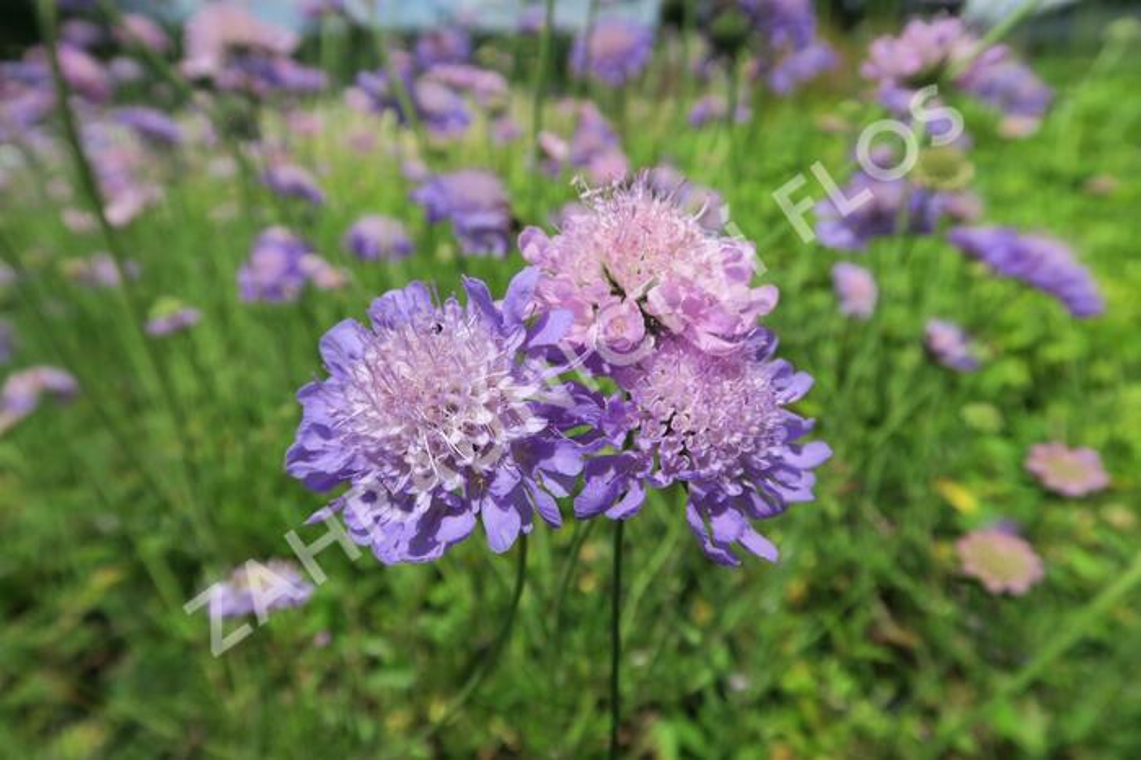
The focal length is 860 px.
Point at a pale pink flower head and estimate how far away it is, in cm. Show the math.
Position in the image: (647, 271)
Edge pixels: (520, 238), (775, 300)
Apparent size = √((775 - 520)² + (300 - 238)²) = 262 px
Real size ≈ 3.8 cm
Distance from the camera = focal length · real size / apparent size = 860 · 3.8 / 262 = 12.5 cm
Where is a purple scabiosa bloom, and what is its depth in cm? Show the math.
Position in the image: (439, 423)
Edge pixels: (312, 521), (563, 318)
Apparent size = √((563 - 312)² + (521 - 318)²) = 323 px
Real size ≈ 4.6 cm
Distance from the camera = focal length · real size / apparent size = 860 · 4.6 / 323 = 12.2 cm
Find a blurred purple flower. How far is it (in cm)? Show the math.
Position in the image: (1034, 265)
Edge pixels: (957, 227), (1104, 300)
Apparent size = √((1104 - 957)² + (300 - 227)²) = 164 px
Real size ≈ 5.6 cm
Distance from the camera = focal length · real size / apparent size = 860 · 5.6 / 164 = 29.4 cm
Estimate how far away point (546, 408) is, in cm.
12.0
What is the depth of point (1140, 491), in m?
0.308
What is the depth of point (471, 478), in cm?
12.4
